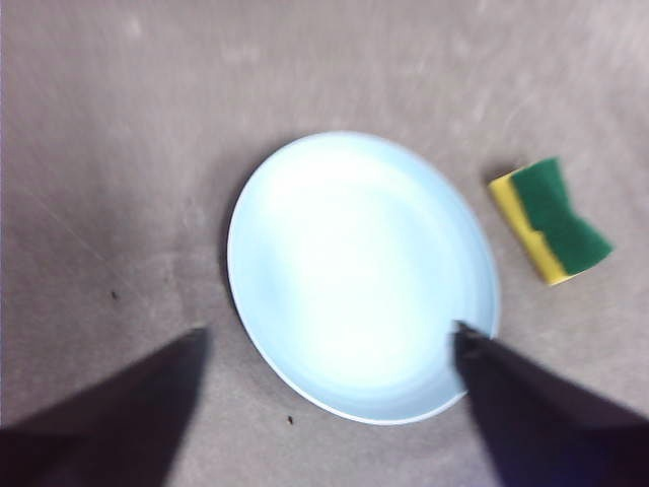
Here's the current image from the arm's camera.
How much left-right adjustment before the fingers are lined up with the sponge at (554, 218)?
19.2cm right, more or less.
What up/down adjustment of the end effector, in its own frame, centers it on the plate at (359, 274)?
You'd move 6.3cm down.
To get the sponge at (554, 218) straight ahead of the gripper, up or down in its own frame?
It's down.
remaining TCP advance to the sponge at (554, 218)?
About 26.8cm, forward only.
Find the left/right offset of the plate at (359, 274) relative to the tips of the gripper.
Maybe 1.9cm right.
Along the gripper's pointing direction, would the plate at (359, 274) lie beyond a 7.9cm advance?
yes
